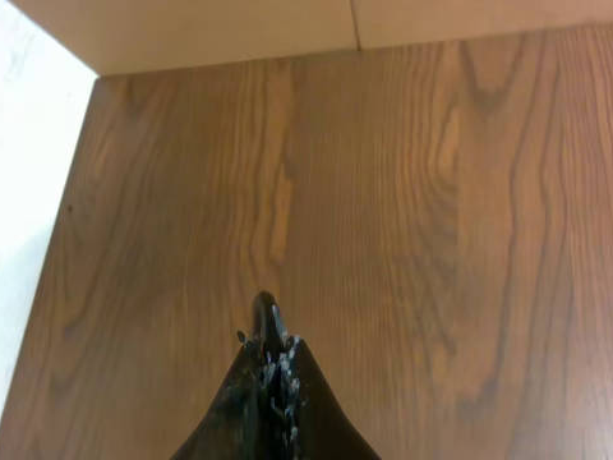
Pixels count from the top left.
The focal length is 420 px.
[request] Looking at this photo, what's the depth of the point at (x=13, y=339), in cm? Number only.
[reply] 50.7
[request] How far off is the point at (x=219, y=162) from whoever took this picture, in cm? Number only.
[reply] 52.9
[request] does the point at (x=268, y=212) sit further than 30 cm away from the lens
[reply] yes
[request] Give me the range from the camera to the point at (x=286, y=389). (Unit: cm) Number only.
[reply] 7.4
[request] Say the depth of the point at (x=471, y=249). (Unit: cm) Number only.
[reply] 42.8
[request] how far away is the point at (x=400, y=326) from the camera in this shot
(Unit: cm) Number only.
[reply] 42.2
